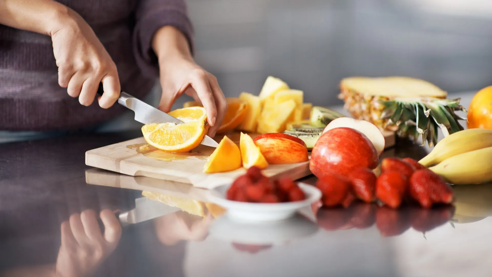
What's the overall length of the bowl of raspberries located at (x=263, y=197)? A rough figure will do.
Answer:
0.11 meters.
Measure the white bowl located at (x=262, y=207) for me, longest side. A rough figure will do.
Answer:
0.11 meters.
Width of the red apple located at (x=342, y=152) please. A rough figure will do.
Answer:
0.08 meters.
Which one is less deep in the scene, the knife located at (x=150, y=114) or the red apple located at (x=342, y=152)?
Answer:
The red apple.
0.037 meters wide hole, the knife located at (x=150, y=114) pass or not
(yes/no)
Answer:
Yes.
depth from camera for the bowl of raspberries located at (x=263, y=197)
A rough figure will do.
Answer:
0.71 meters.
